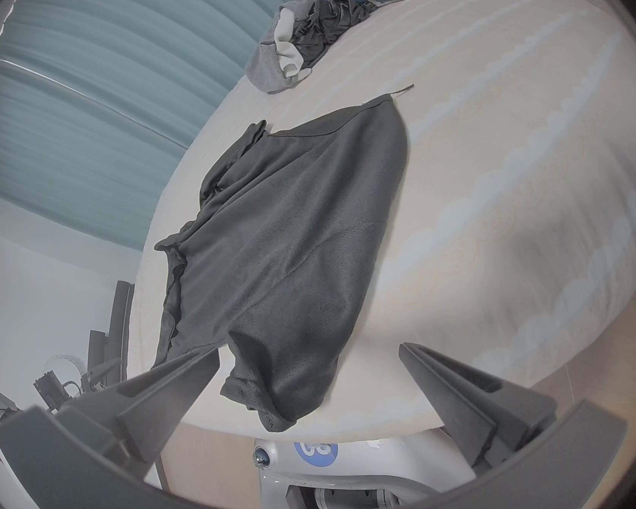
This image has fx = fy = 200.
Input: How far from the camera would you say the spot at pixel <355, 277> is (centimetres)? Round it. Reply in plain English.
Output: In this image, the depth of the spot at pixel <355, 277> is roughly 13 cm.
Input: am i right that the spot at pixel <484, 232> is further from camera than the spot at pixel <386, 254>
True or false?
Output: False
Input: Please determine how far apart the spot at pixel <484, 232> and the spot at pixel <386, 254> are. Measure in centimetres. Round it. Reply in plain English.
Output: In the real scene, the spot at pixel <484, 232> and the spot at pixel <386, 254> are separated by 6 cm, point to point.
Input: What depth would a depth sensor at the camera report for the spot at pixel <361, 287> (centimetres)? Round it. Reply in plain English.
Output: The spot at pixel <361, 287> is at a depth of 12 cm.
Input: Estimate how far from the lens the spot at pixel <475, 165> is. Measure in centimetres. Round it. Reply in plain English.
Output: The spot at pixel <475, 165> appears at a camera distance of 10 cm.
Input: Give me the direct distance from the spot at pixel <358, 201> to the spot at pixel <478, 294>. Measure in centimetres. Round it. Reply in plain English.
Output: Measured point to point, the spot at pixel <358, 201> and the spot at pixel <478, 294> are 10 cm apart.
